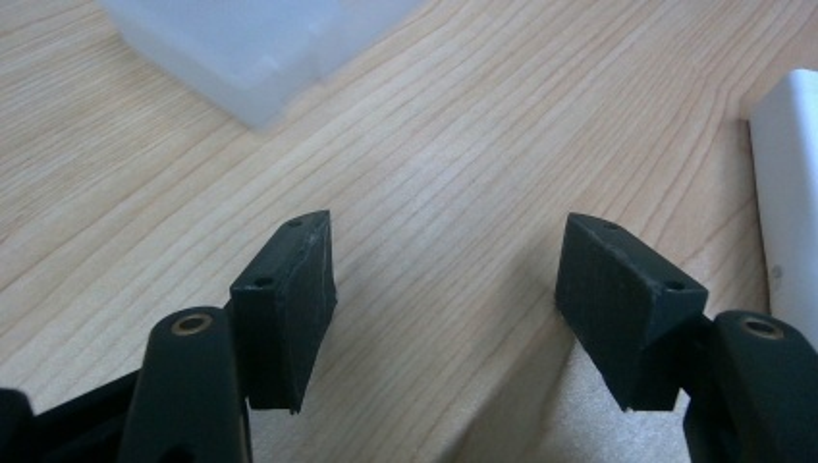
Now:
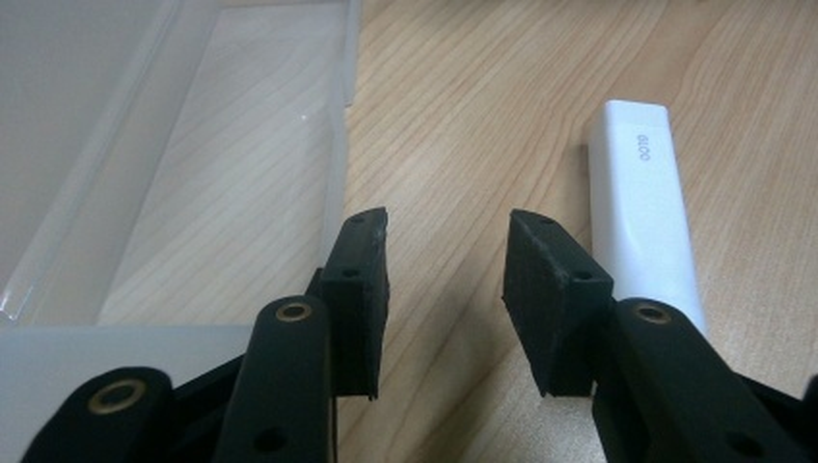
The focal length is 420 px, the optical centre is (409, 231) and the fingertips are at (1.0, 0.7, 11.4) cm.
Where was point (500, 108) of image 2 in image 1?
[648, 71]
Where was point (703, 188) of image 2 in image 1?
out of view
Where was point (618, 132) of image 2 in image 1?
[811, 102]
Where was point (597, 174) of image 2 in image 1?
[765, 150]
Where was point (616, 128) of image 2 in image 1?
[808, 98]
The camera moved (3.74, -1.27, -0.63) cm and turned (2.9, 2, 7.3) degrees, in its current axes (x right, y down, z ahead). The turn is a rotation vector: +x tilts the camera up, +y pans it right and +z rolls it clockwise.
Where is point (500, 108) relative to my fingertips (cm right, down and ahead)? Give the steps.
Same point in image 1: (648, 71)
Lens distortion: small
Without the rotation = (648, 71) rotated by (-2.9, -2, -7.3) degrees = (605, 71)
Disparity in x = 605 - 500 = 105 px
Pixels from centre = 605 - 409 = 196 px
Depth = (focal length × move right - pixels from centre × move ahead) / disparity = (420 × 3.74 - 196 × (-0.63)) / 105 = (1570.8 - (-123.48)) / 105 = 1694.28 / 105 = 16.1 cm
Right of the camera = (x - centre x) × depth / focal length = (500 - 409) × 16.1 / 420 = 3.5 cm
Down from the camera = (y - centre y) × depth / focal length = (108 - 231) × 16.1 / 420 = -4.7 cm
From the fingertips = (right, down, depth) - fingertips = (3.5, -4.7, 16.1) - (1.0, 0.7, 11.4) = (2.5, -5.4, 4.7) cm
Between the fingers? no
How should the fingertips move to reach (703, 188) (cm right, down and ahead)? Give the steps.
Same point in image 1: out of view, so can't triangulate
Depth ≈ 13.9 cm
Right of the camera = (x - centre x) × depth / focal length = (703 - 409) × 13.9 / 420 = 9.7 cm
Down from the camera = (y - centre y) × depth / focal length = (188 - 231) × 13.9 / 420 = -1.4 cm
From the fingertips = (right, down, depth) - fingertips = (9.7, -1.4, 13.9) - (1.0, 0.7, 11.4) = (8.7, -2.1, 2.5) cm
Between the fingers? no
